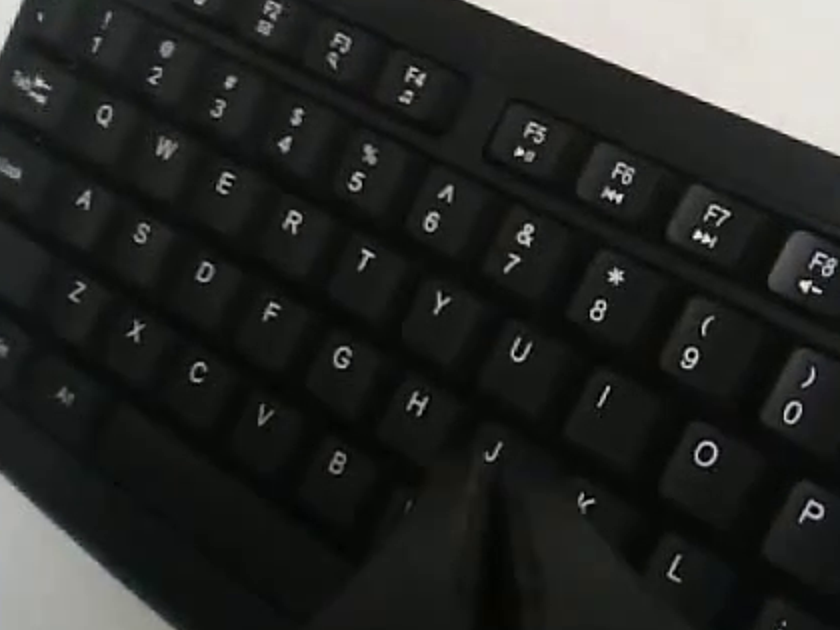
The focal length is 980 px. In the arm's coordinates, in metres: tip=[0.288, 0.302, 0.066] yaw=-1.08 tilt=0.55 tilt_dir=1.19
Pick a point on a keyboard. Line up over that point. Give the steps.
Keyboard: pixel (289, 223)
Where the gripper would land: (606, 504)
Gap right in the picture: about -0.069 m
Gap up in the picture: about 0.053 m
Picture right, in the arm's axes = (cos(yaw), sin(yaw)) = (cos(-1.08), sin(-1.08)) = (0.471, -0.882)
Picture up, in the arm's axes = (-sin(yaw), cos(yaw)) = (0.882, 0.471)
Move = gap right * picture right + gap up * picture up = -0.069 * (0.471, -0.882) + 0.053 * (0.882, 0.471) = (0.014, 0.086) m
Goal = tip + move = (0.288, 0.302) + (0.014, 0.086) = (0.302, 0.388) m
Length of the move = sqrt(0.014^2 + 0.086^2) = 0.087 m
Lined up to begin with (within 0.02 m)? 0.087 >= 0.02, so no
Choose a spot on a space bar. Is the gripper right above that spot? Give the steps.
Space bar: pixel (245, 533)
Where the gripper would land: (606, 504)
Gap right in the picture: about -0.077 m
Gap up in the picture: about -0.011 m
Picture right, in the arm's axes = (cos(yaw), sin(yaw)) = (cos(-1.08), sin(-1.08)) = (0.471, -0.882)
Picture up, in the arm's axes = (-sin(yaw), cos(yaw)) = (0.882, 0.471)
Move = gap right * picture right + gap up * picture up = -0.077 * (0.471, -0.882) + (-0.011) * (0.882, 0.471) = (-0.046, 0.063) m
Goal = tip + move = (0.288, 0.302) + (-0.046, 0.063) = (0.242, 0.365) m
Length of the move = sqrt((-0.046)^2 + 0.063^2) = 0.078 m
Lined up (within 0.02 m)? 0.078 >= 0.02, so no
